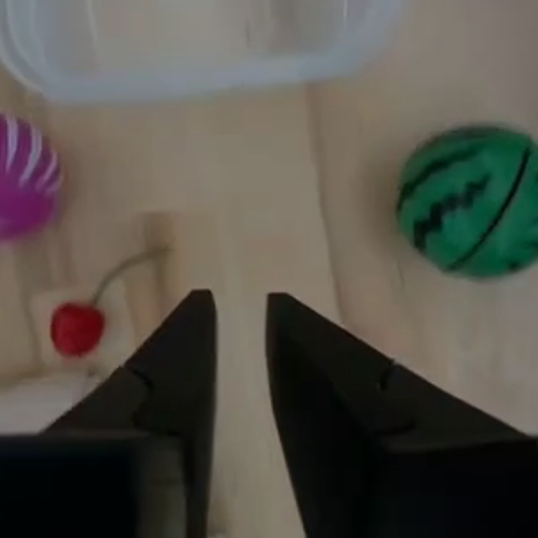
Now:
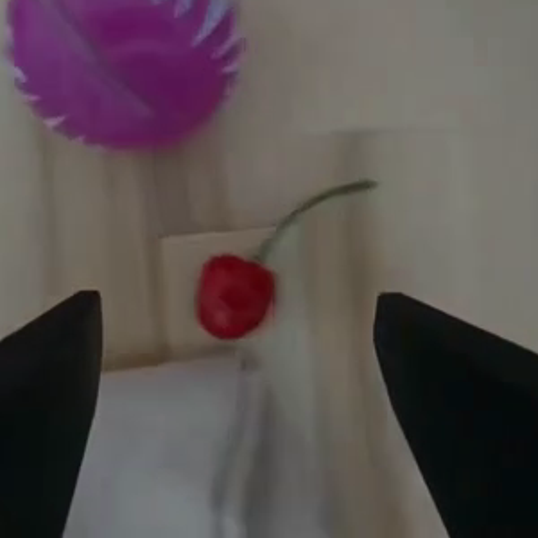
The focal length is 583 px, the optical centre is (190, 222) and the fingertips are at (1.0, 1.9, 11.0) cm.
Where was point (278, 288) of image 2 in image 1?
[107, 320]
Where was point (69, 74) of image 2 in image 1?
out of view
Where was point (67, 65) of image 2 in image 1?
out of view
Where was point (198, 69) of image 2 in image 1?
[29, 195]
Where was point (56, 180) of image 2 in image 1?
out of view
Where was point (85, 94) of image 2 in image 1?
out of view
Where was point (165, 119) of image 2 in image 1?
[17, 224]
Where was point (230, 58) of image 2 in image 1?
[53, 181]
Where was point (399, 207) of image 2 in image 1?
[186, 260]
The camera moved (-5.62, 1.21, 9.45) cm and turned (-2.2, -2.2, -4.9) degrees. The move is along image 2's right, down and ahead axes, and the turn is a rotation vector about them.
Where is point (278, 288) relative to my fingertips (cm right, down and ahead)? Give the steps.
Same point in image 1: (107, 320)
Lens distortion: small
With the camera's turn undone = (107, 320) rotated by (2.2, 2.2, 4.9) degrees = (123, 290)
Disparity in x = 123 - 278 = -155 px
Pixels from centre = 123 - 190 = -67 px
Depth = (focal length · move right - pixels from centre · move ahead) / disparity = (583 · (-5.62) - (-67) · 9.45) / (-155) = (-3276.46 - (-633.15)) / (-155) = -2643.31 / (-155) = 17.1 cm
Right of the camera = (x - centre x) · depth / focal length = (278 - 190) · 17.1 / 583 = 2.6 cm
Down from the camera = (y - centre y) · depth / focal length = (288 - 222) · 17.1 / 583 = 1.9 cm
From the fingertips = (right, down, depth) - fingertips = (2.6, 1.9, 17.1) - (1.0, 1.9, 11.0) = (1.6, 0.0, 6.1) cm
Is that point where the fingertips would close? no
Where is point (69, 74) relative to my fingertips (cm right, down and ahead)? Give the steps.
Same point in image 1: out of view, so can't triangulate
Depth by eye ≈ 13.5 cm
Right of the camera = (x - centre x) · depth / focal length = (69 - 190) · 13.5 / 583 = -2.8 cm
Down from the camera = (y - centre y) · depth / focal length = (74 - 222) · 13.5 / 583 = -3.4 cm
From the fingertips = (right, down, depth) - fingertips = (-2.8, -3.4, 13.5) - (1.0, 1.9, 11.0) = (-3.8, -5.3, 2.5) cm
Is that point where the fingertips would close? no
